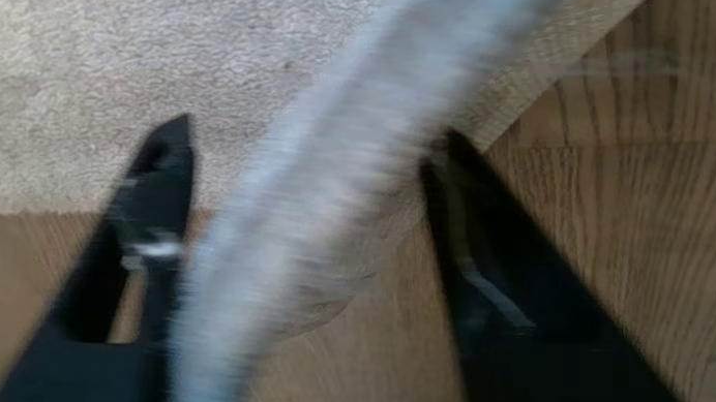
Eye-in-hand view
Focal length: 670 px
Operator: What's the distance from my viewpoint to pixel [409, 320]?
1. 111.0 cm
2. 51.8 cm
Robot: 2. 51.8 cm
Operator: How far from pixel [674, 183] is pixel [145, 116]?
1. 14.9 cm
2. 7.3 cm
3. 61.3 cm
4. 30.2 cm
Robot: 4. 30.2 cm
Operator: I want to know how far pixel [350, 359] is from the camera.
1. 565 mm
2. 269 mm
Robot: 1. 565 mm
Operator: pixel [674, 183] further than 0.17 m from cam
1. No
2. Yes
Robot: 2. Yes
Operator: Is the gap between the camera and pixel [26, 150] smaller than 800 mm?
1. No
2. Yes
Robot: 2. Yes
